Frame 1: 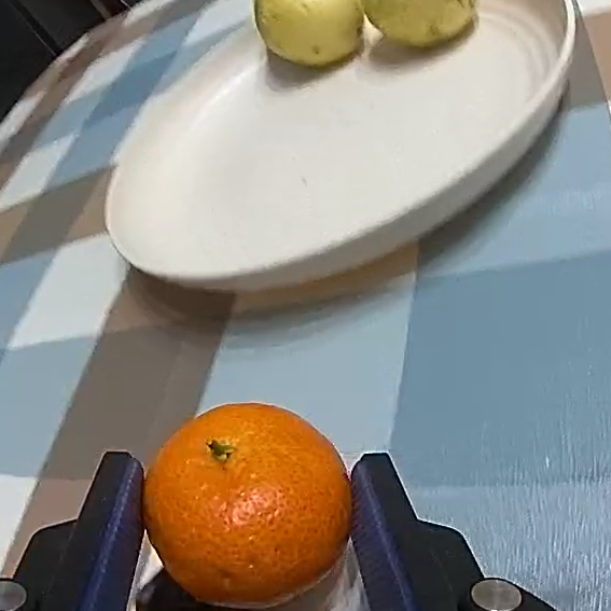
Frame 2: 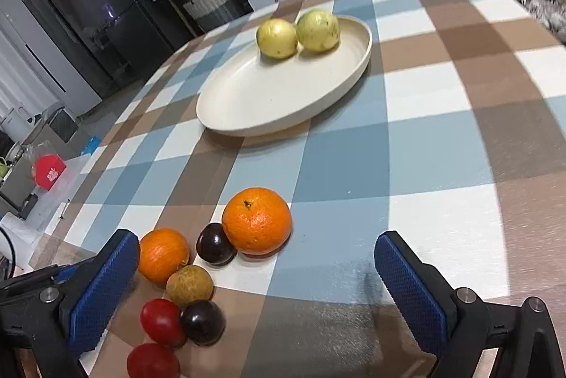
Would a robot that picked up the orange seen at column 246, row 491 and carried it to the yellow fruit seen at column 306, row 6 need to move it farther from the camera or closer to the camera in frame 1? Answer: farther
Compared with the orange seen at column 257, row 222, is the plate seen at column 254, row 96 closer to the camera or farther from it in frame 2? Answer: farther
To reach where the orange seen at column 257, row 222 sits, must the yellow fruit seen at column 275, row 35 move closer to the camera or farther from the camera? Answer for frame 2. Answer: closer
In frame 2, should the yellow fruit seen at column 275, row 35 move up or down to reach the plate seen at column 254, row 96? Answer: down
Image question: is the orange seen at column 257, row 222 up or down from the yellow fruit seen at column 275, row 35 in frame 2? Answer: down
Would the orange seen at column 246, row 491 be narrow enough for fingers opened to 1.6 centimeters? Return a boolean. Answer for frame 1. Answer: false
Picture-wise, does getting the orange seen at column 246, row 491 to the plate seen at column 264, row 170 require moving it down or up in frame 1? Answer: up
